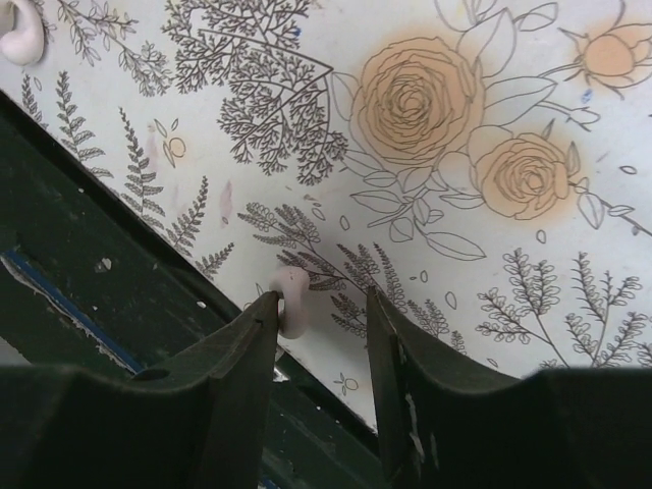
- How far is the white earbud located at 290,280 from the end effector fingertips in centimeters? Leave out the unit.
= 1.5
